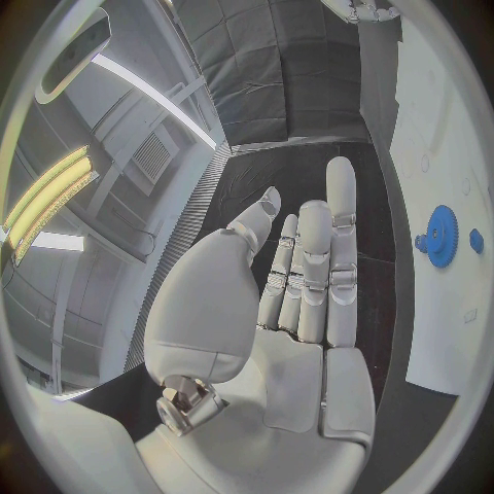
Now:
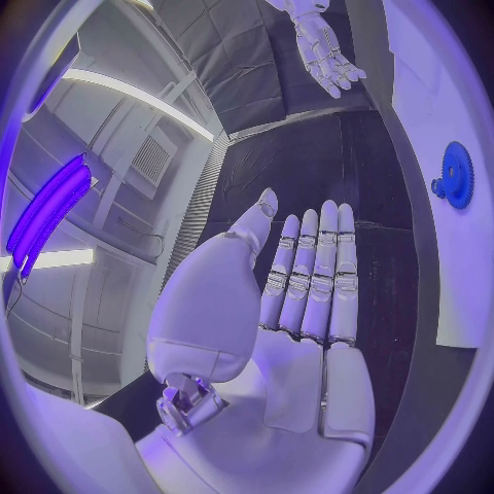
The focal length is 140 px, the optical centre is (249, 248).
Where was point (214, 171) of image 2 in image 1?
[213, 179]
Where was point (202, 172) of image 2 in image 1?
[200, 178]
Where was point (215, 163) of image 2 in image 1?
[215, 171]
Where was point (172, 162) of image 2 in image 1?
[172, 162]
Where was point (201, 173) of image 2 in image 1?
[199, 179]
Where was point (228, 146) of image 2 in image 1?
[229, 158]
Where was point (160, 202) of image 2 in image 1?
[155, 200]
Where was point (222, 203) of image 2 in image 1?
[218, 213]
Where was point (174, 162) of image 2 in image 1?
[174, 162]
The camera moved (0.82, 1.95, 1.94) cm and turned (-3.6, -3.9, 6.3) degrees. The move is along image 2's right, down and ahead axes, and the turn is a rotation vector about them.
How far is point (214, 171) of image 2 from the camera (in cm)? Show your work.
Match in image 1: (213, 179)
Lens distortion: too large to triangulate
Depth by eye ≈ 138.0 cm
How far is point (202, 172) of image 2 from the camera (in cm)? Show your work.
Match in image 1: (200, 178)
Lens distortion: too large to triangulate
Depth by eye ≈ 154.1 cm
